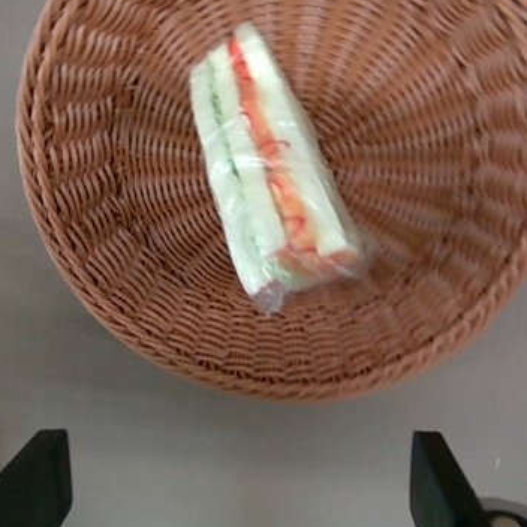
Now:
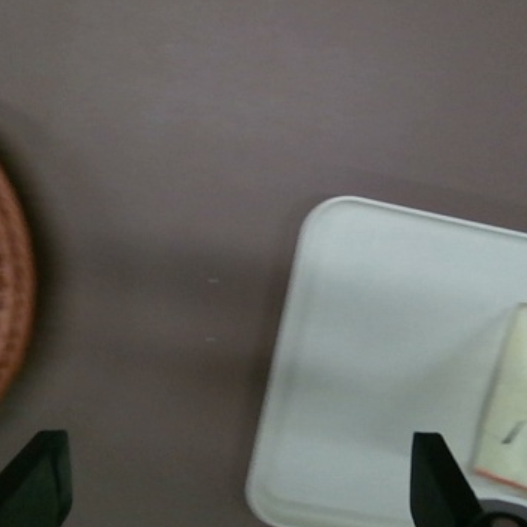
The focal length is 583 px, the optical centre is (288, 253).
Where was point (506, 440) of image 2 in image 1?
out of view
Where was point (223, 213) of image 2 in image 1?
out of view
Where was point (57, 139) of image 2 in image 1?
out of view
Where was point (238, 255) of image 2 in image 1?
out of view
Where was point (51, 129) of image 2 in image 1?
out of view
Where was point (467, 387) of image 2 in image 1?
out of view
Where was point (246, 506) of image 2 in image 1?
out of view
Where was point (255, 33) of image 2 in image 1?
out of view
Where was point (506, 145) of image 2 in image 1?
out of view
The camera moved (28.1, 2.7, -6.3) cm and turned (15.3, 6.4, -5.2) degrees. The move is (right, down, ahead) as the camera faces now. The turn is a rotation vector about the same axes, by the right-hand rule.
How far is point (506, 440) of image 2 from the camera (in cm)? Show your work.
In image 1: out of view, so can't triangulate
Depth by eye ≈ 41.6 cm
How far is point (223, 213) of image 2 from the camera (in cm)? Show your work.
In image 1: out of view, so can't triangulate
Depth by eye ≈ 42.7 cm
